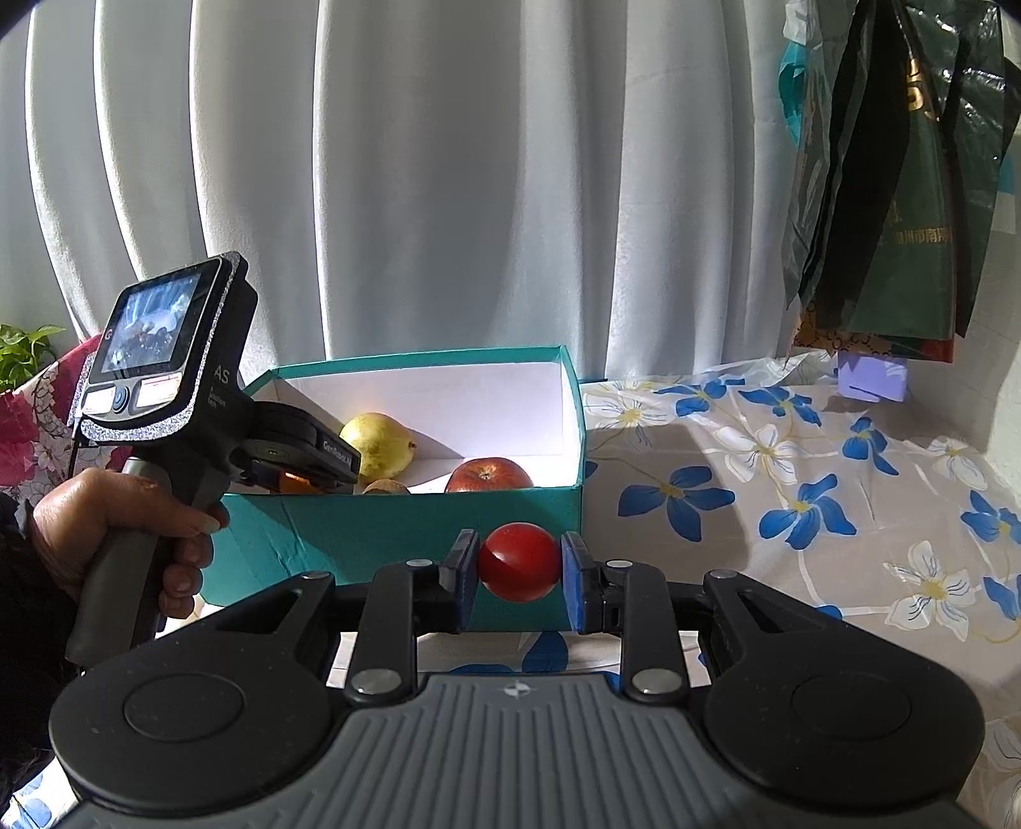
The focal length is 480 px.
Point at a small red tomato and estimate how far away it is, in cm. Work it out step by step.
Pixel: (519, 562)
Opposite edges: (520, 522), (520, 602)
Span in pixels = 602 - 522 = 80 px
Actual span: about 2.3 cm
Depth = focal length * actual span / span in pixels = 480 * 2.3 / 80 = 13.8 cm
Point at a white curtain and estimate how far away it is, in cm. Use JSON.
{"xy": [446, 178], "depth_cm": 46.3}
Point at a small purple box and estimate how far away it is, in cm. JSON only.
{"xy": [871, 377], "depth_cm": 36.5}
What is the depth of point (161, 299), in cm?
15.5
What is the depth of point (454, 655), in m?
0.26
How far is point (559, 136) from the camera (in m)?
0.44
